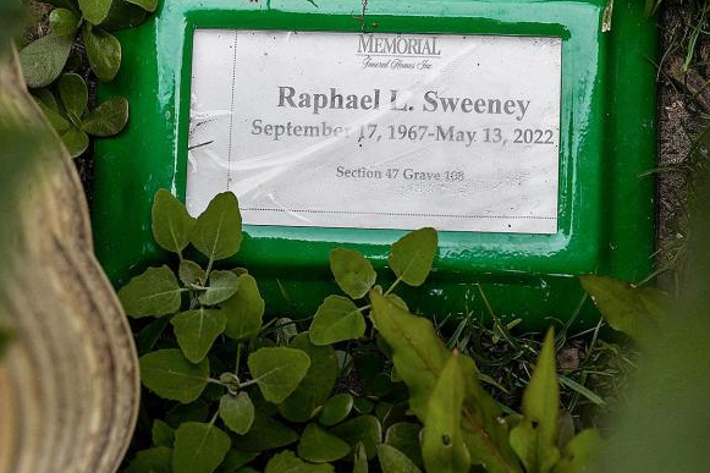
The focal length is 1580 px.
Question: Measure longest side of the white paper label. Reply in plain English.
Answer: I make the white paper label about 4.1 inches.

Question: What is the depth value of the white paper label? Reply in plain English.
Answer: The camera is 17.7 inches from the white paper label.

